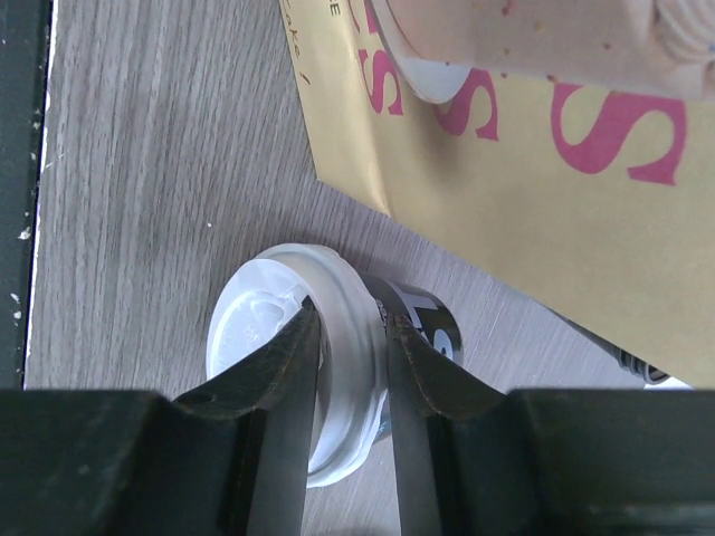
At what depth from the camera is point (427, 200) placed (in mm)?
127

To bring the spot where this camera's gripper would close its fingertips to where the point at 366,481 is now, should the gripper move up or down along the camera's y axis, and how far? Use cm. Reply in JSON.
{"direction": "down", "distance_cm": 14.1}

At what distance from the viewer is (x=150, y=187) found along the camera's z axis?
16.1 cm

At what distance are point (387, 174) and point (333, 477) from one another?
0.102 metres

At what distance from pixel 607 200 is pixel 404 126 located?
0.060m

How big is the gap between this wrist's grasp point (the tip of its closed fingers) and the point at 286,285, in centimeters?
2.6

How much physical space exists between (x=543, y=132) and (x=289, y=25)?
0.374 ft

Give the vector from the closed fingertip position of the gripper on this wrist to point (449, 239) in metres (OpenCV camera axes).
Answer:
(0.029, -0.026, -0.023)

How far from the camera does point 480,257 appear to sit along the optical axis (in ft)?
0.384

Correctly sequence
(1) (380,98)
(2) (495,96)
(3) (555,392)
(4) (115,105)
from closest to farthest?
1. (3) (555,392)
2. (2) (495,96)
3. (1) (380,98)
4. (4) (115,105)

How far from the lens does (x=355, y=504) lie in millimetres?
328

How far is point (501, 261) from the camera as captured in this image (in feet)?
0.360

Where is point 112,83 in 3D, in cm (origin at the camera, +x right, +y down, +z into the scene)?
(-8.1, -6.1, 14.2)

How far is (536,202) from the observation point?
8.9 cm

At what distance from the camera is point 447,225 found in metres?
0.124

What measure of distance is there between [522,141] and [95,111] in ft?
0.443

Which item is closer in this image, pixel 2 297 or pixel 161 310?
pixel 2 297

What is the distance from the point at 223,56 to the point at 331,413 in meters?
0.130

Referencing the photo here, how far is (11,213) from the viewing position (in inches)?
5.58

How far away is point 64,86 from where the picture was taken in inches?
5.35

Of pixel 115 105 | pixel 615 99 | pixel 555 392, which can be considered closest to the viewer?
pixel 555 392

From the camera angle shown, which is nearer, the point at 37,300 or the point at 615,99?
the point at 615,99

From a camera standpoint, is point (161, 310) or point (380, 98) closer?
point (380, 98)

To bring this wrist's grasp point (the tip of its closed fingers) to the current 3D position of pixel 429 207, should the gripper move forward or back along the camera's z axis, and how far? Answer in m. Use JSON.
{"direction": "back", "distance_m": 0.022}

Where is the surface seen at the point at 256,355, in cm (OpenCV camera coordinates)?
(-2.3, 2.0, 9.9)

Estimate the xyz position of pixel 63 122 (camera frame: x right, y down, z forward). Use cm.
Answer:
(-9.5, -4.7, 13.9)

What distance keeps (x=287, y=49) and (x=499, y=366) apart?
292 mm
